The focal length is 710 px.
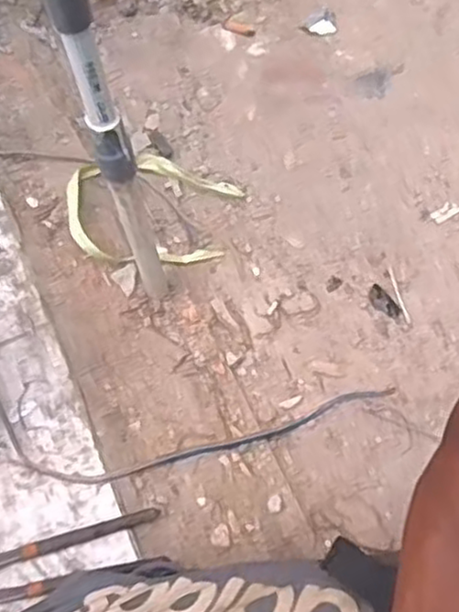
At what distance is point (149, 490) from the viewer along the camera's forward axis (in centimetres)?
72.2

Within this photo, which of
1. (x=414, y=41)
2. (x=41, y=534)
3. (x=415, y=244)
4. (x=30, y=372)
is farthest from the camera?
(x=414, y=41)

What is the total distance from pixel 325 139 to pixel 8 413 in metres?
0.539

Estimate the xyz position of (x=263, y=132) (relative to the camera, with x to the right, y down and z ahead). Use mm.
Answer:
(47, -242, 976)

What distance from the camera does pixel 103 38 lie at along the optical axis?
3.518ft

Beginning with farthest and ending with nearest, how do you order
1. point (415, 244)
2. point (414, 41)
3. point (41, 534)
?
point (414, 41) → point (415, 244) → point (41, 534)

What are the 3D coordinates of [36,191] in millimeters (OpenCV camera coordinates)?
(-242, -144, 883)

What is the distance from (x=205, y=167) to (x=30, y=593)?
55.4 cm

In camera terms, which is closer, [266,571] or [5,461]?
[266,571]

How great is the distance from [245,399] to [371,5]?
0.653m

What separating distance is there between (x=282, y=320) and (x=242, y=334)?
0.172 ft

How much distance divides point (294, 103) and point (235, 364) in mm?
401

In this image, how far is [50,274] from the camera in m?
0.821

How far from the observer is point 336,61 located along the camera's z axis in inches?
40.27

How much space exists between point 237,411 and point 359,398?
0.138m

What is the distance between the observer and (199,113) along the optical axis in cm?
99.8

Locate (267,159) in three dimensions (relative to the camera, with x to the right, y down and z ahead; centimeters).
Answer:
(5.2, -19.8, 95.5)

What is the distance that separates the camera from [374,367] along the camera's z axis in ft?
2.689

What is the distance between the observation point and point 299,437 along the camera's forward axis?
786mm

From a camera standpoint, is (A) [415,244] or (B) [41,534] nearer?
(B) [41,534]

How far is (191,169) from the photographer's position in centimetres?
94.7

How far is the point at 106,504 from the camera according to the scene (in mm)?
706
